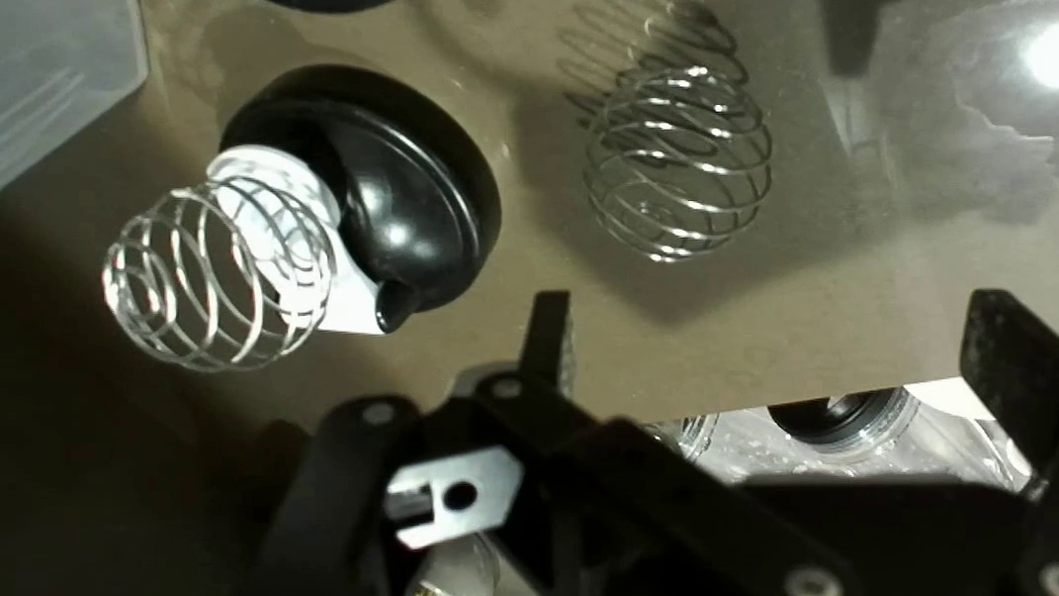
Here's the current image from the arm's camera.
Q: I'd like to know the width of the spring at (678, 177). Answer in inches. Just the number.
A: 2.5
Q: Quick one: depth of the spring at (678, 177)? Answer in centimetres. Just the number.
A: 23.7
